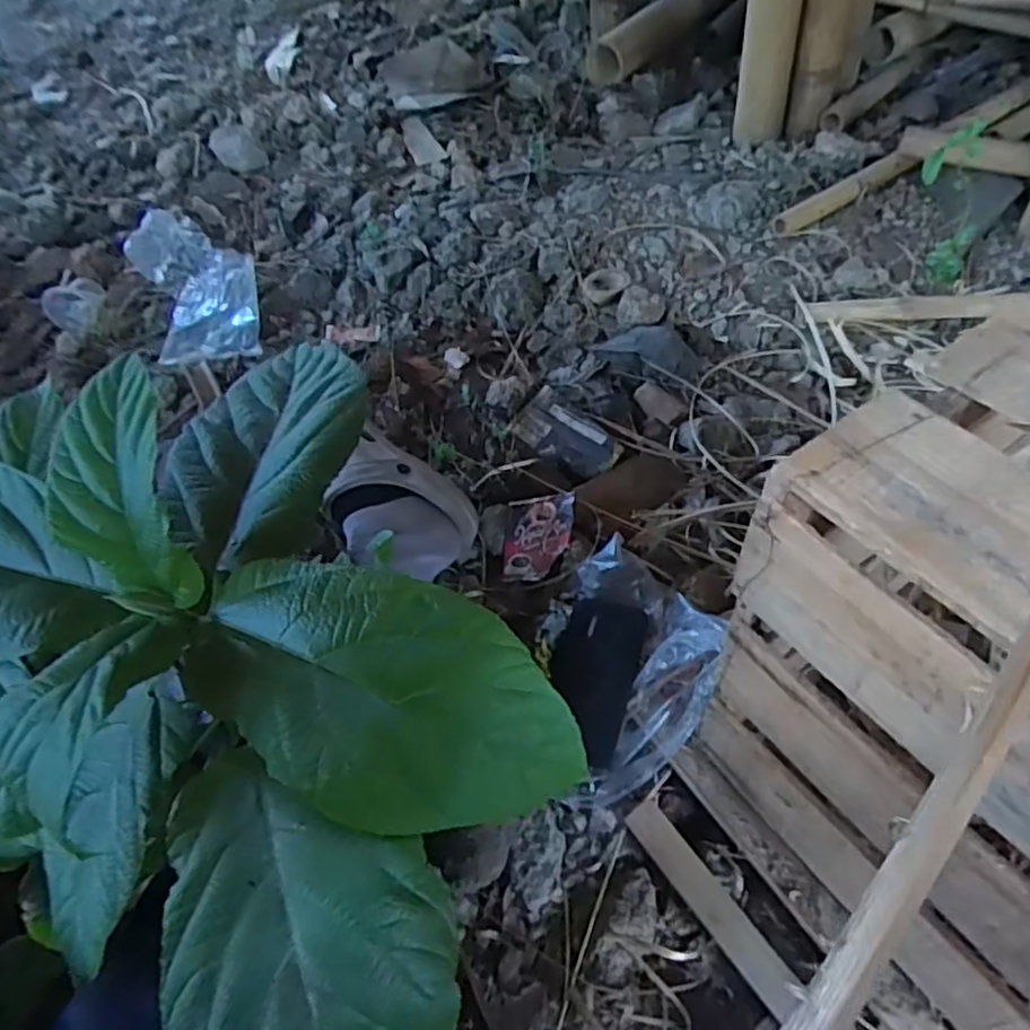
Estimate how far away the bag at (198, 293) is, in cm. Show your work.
Edges: (171, 211), (171, 367)
Actual span ≈ 23.5 cm
Span in pixels = 367 − 211 = 156 px
Focal length ≈ 700 px
Distance = focal length × actual span / span in pixels = 700 × 23.5 / 156 = 105.4 cm
